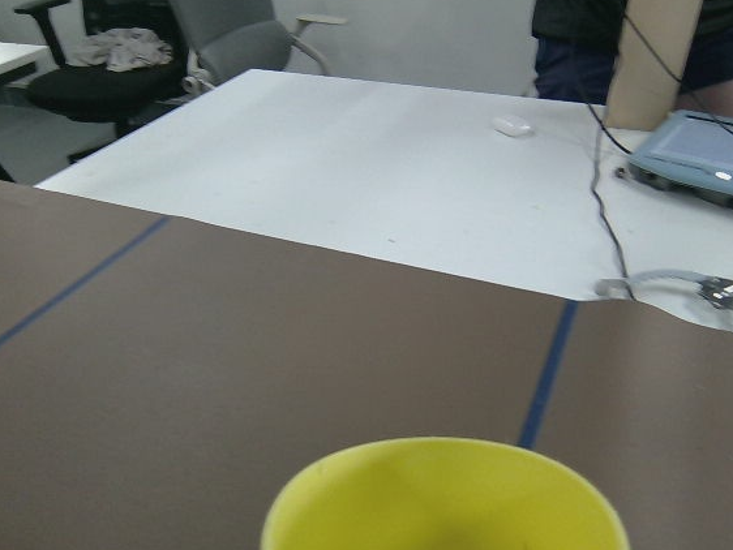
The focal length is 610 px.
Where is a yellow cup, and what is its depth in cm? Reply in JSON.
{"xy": [406, 525], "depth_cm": 15.7}
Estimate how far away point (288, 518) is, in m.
0.144
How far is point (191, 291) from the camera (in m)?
0.522
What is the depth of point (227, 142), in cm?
84.7
